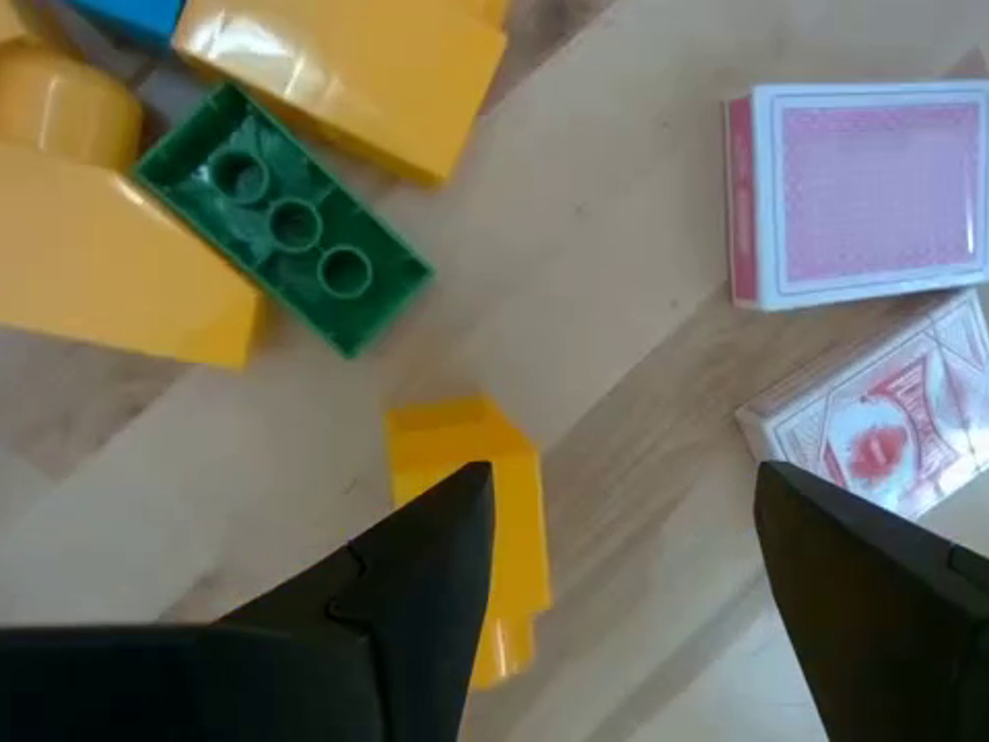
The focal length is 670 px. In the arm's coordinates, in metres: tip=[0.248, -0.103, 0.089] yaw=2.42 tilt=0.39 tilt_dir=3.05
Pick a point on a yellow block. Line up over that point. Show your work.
Yellow block: at (450, 433)
Where the gripper would land: (507, 401)
Gap right in the picture ≈ -0.021 m
Gap up in the picture ≈ -0.001 m
Picture right, in the arm's axes = (cos(yaw), sin(yaw)) = (cos(2.42), sin(2.42)) = (-0.751, 0.661)
Picture up, in the arm's axes = (-sin(yaw), cos(yaw)) = (-0.661, -0.751)
Move = gap right × picture right + gap up × picture up = -0.021 × (-0.751, 0.661) + (-0.001) × (-0.661, -0.751) = (0.016, -0.013) m
Goal = tip + move = (0.248, -0.103) + (0.016, -0.013) = (0.264, -0.116) m
Length of the move = √(0.016² + (-0.013)²) = 0.021 m
Lined up already (within 0.02 m)? 0.021 ≥ 0.02, so no
